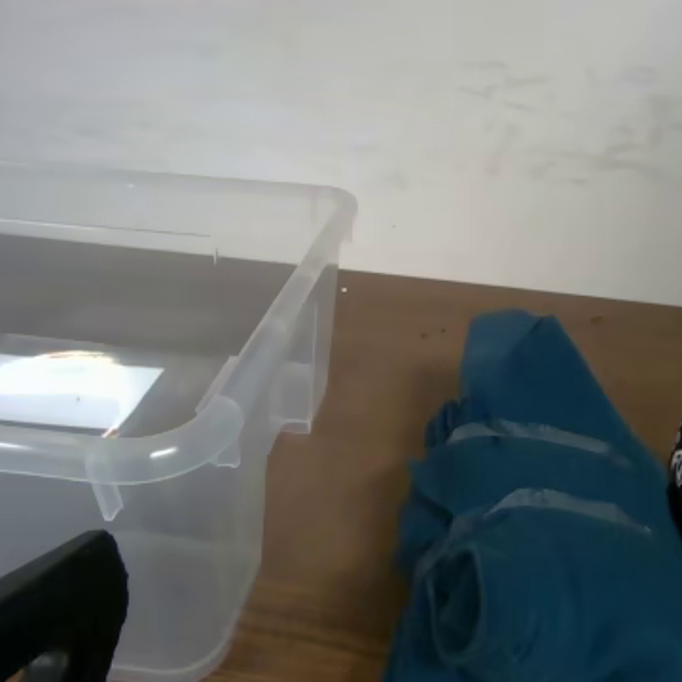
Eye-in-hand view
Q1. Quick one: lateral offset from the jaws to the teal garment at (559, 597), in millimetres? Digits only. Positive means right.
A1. 46

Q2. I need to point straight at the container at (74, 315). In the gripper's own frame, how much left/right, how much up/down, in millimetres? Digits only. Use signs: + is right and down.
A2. -259, 103

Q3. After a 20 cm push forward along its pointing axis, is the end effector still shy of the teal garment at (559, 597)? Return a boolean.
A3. False

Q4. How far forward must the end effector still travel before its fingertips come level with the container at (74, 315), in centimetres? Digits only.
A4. 35

